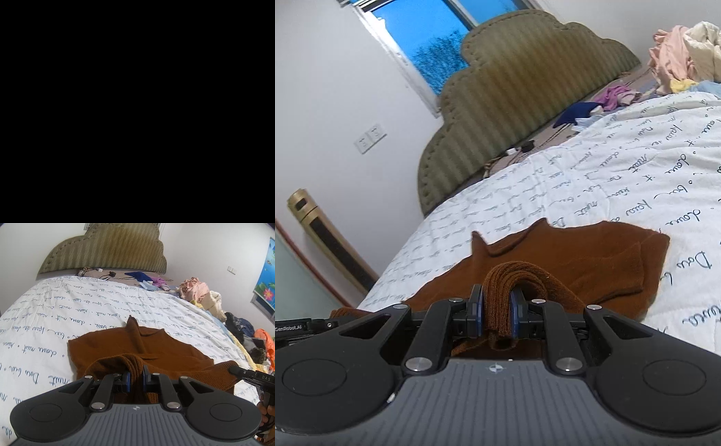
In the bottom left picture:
The image puts the green padded headboard at [103, 252] at a depth of 1.042 metres.
Out of the brown knit sweater at [137, 346] and the spot at [217, 312], closest to the camera is the brown knit sweater at [137, 346].
As the crow flies, the green padded headboard at [103, 252] to the white bedsheet at [51, 311] is 1.037 metres.
Seen from the camera, of the spot at [32, 296] and the spot at [97, 261] the further one is the spot at [97, 261].
